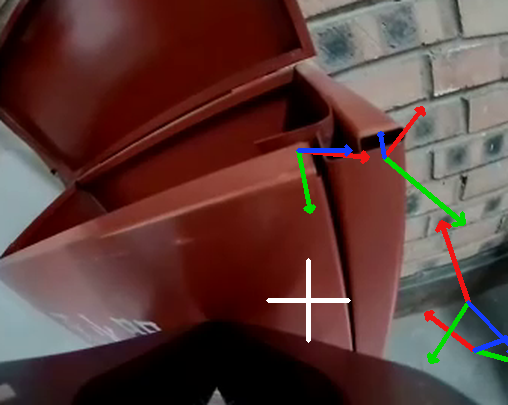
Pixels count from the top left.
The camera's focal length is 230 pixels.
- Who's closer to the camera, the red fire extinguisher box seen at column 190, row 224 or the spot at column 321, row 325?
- the red fire extinguisher box seen at column 190, row 224
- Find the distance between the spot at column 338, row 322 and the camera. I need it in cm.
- 8.8 cm
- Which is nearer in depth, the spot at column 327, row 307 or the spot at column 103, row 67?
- the spot at column 327, row 307
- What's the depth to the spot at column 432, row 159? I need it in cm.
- 28.3 cm
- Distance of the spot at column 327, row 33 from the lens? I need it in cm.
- 20.1 cm
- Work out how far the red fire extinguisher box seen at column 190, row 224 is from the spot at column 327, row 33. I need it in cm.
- 24.4 cm
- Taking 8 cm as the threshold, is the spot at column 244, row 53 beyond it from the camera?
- yep
